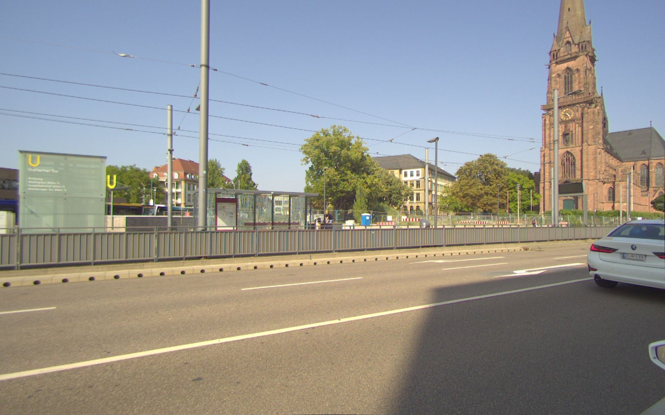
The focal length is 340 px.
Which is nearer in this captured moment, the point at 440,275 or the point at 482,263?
the point at 440,275

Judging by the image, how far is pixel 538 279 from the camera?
24.8ft

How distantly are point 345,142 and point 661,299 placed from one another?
7143 centimetres

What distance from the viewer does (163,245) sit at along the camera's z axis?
954cm

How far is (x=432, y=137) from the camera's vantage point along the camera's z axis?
15.3 metres

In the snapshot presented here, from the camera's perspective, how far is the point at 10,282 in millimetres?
7390

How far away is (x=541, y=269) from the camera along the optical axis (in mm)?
9241

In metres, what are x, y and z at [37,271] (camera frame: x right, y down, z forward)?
(-7.00, 1.41, 8.02)

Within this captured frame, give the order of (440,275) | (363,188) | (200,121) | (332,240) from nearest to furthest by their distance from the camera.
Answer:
1. (440,275)
2. (200,121)
3. (332,240)
4. (363,188)

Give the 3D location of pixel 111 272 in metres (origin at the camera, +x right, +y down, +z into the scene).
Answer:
(-5.51, 1.48, 8.41)

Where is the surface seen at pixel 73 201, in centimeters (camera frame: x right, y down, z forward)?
(-1333, -41, 1736)

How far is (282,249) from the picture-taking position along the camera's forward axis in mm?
11337

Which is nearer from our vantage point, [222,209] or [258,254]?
[258,254]

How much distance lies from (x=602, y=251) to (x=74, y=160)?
842 inches

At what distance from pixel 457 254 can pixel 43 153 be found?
1983 centimetres

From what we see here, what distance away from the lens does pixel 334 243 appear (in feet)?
40.3

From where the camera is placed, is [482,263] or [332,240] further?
[332,240]

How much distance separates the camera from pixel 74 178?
680 inches

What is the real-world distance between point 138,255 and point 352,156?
2504 inches

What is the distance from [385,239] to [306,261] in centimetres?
390

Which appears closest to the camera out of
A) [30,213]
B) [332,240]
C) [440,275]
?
[440,275]

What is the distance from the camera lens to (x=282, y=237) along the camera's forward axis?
1138cm

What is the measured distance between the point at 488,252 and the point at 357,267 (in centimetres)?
726
